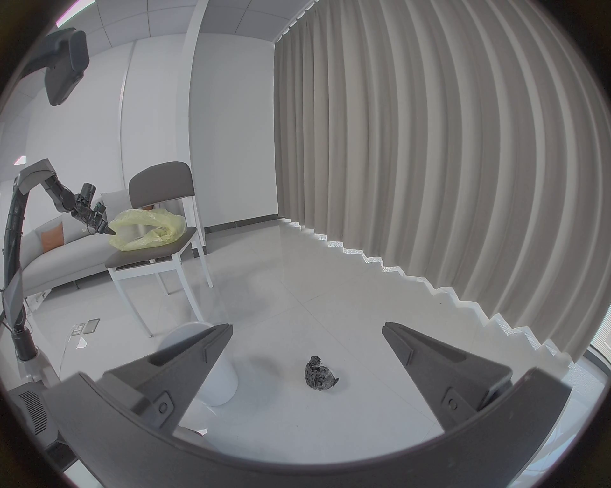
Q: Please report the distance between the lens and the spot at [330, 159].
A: roughly 1.325 metres
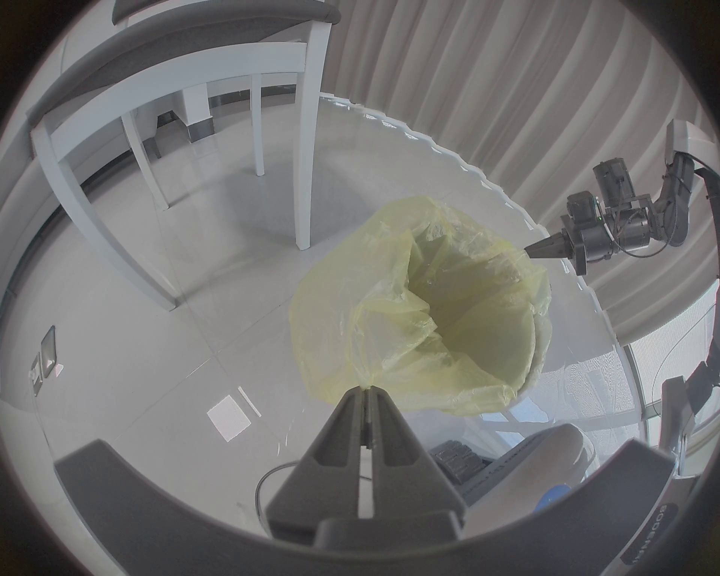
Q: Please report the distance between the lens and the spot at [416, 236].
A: roughly 0.201 metres
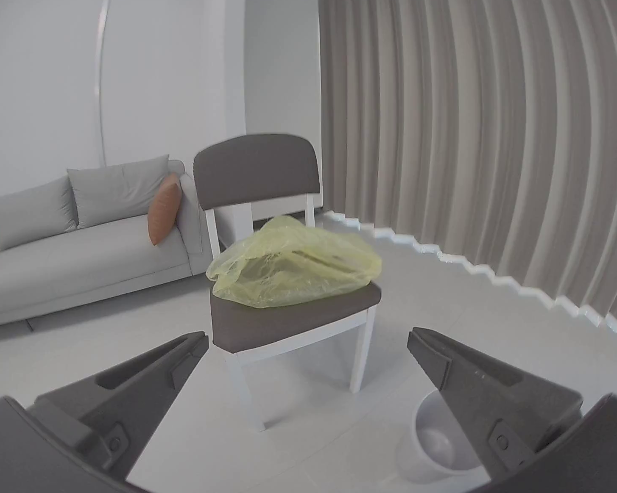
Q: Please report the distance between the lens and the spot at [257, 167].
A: roughly 0.625 metres
